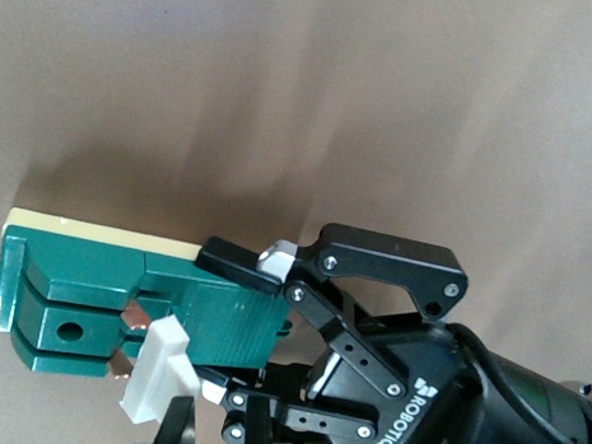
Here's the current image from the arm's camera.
the narrow dark-green block at x=102, y=303 depth value:
16.5 cm
